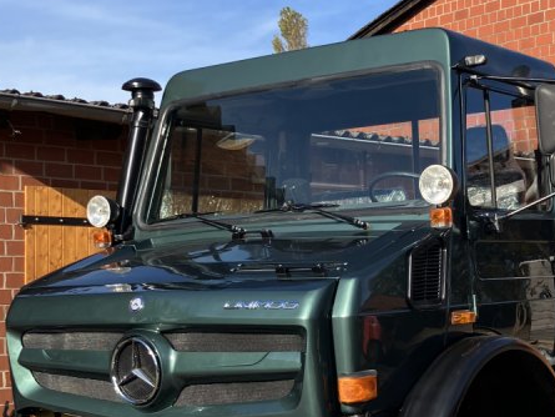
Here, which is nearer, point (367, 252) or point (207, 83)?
point (367, 252)

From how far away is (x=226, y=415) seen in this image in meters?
3.86

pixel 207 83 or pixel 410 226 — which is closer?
pixel 410 226

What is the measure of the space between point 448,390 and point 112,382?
129 centimetres

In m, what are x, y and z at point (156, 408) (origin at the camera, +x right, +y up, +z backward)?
(-0.45, -0.74, -4.01)

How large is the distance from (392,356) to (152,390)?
35.2 inches

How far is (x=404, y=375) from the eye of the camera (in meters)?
4.02

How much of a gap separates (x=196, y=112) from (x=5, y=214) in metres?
3.25

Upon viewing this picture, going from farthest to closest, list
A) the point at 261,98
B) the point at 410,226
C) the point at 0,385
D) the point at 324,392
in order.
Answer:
1. the point at 0,385
2. the point at 261,98
3. the point at 410,226
4. the point at 324,392

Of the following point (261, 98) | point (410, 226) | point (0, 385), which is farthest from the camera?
point (0, 385)

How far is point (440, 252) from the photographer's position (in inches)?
171

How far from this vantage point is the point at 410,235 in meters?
4.27

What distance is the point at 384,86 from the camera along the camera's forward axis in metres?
4.78

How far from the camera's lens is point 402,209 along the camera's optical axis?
4.55 metres

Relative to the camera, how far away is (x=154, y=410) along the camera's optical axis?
402 centimetres

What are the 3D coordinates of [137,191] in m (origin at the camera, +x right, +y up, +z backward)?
(-0.70, 0.08, -5.44)

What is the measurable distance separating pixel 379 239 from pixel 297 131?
0.95 metres

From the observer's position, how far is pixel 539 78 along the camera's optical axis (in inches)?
199

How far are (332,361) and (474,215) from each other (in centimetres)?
117

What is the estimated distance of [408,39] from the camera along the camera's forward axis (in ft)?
15.4

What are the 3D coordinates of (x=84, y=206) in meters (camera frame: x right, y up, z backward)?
(-1.52, 0.01, -8.60)

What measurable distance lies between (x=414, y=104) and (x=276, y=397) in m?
1.55

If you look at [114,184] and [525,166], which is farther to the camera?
[114,184]
